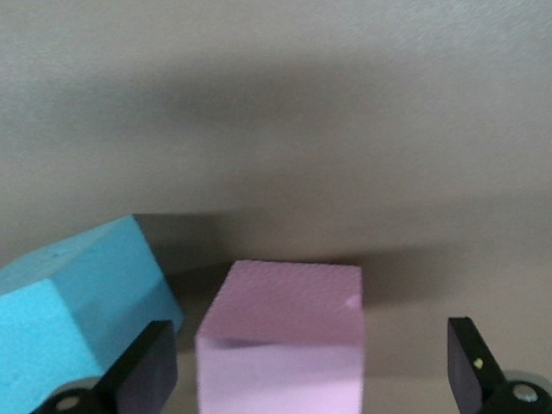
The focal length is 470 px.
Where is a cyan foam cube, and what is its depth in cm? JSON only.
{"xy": [46, 324], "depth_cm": 15.7}
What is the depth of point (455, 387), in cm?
13.9
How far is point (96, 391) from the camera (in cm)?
11.0
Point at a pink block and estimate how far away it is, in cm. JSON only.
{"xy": [280, 336], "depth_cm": 16.4}
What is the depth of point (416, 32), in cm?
19.2
